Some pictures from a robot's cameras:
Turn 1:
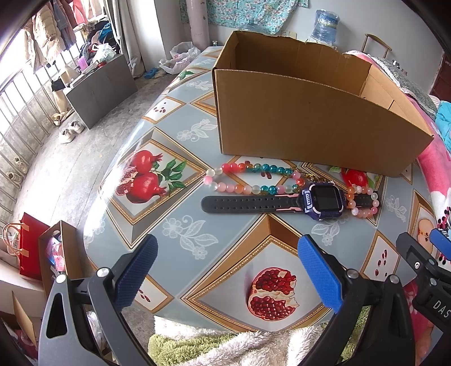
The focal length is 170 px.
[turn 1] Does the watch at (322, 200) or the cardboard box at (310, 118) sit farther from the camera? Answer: watch
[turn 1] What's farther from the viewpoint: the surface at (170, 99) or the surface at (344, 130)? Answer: surface at (170, 99)
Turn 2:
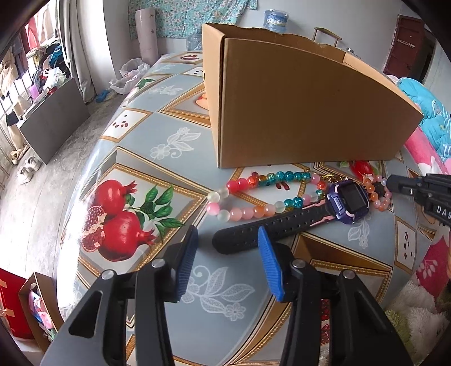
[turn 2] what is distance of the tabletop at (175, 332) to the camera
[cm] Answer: 8.8
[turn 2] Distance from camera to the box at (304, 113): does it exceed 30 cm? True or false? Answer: False
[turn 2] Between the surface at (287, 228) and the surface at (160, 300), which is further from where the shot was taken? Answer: surface at (287, 228)
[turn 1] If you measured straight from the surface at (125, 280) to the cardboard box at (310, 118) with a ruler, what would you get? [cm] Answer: 19.1
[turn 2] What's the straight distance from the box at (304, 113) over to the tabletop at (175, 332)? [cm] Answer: 18.9
